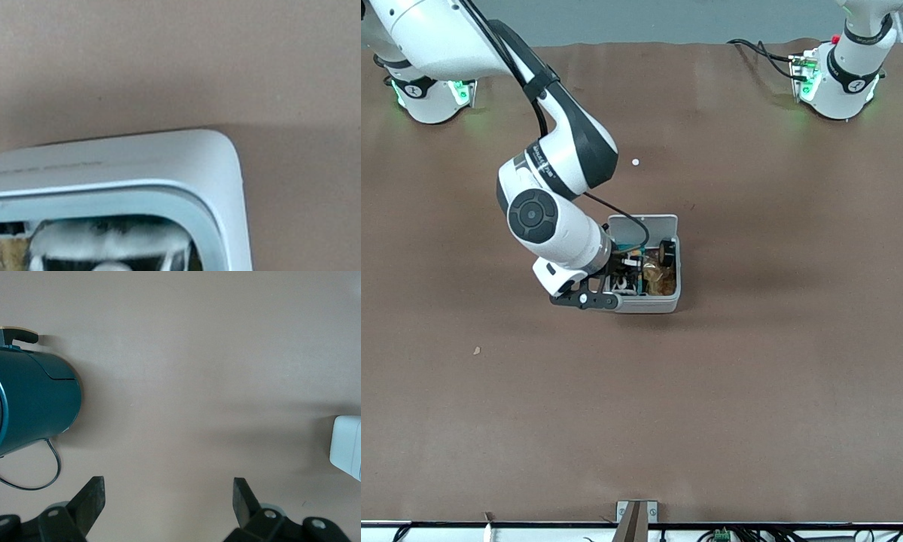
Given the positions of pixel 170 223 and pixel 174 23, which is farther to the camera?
pixel 174 23

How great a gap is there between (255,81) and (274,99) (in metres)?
0.01

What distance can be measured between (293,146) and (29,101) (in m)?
0.14

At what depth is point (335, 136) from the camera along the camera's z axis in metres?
0.26

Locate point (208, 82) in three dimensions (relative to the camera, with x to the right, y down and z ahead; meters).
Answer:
(0.013, -0.026, 0.267)

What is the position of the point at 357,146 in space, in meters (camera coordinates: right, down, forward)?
(0.085, 0.006, 0.261)

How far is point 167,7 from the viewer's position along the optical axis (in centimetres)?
26.2

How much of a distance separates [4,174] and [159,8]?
115mm

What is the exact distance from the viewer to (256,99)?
264 millimetres

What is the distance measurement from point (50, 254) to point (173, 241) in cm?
3.8

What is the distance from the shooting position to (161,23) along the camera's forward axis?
0.26 m

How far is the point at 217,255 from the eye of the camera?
154 mm

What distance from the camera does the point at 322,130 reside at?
10.32 inches

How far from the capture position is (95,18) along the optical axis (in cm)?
26.9

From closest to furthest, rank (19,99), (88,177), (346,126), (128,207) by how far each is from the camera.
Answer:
(128,207), (88,177), (346,126), (19,99)

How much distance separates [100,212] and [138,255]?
0.059 ft

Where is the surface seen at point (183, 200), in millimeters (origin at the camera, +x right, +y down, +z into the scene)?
(1, 19, 152)

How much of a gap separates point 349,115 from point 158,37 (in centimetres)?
10.1

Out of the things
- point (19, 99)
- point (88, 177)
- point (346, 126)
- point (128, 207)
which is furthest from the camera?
point (19, 99)

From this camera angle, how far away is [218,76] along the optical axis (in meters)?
0.27

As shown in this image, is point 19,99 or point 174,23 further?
point 19,99

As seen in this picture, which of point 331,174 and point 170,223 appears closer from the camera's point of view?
point 170,223

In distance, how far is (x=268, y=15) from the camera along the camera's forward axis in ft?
0.84
